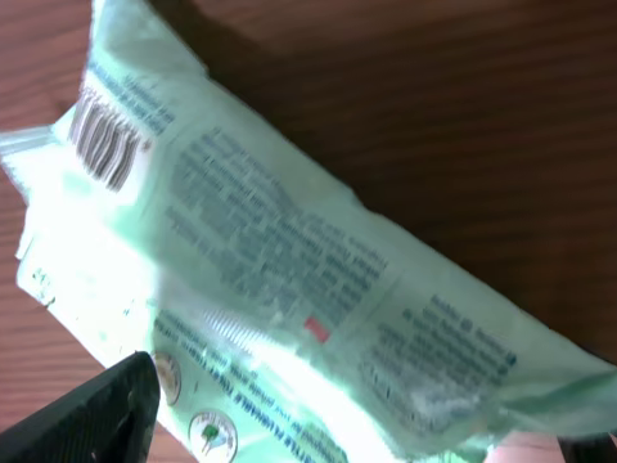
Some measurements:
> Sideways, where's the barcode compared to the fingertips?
Left 5.1 cm
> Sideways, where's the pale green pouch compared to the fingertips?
Left 2.6 cm
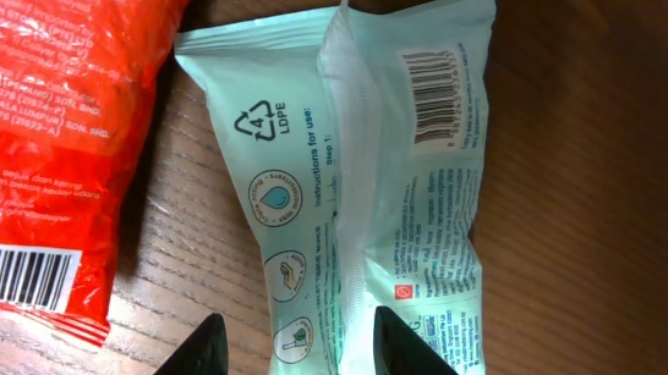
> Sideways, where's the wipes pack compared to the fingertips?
Right 1.5 cm
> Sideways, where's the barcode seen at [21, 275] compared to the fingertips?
Left 6.0 cm
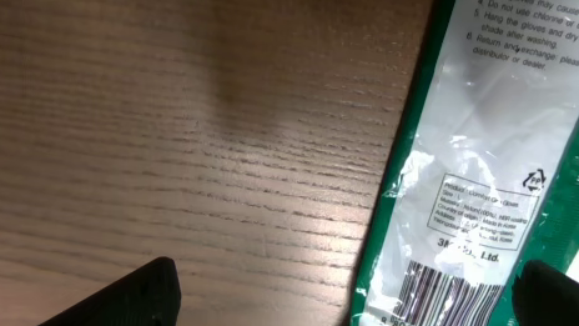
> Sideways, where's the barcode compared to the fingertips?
Right 4.0 cm
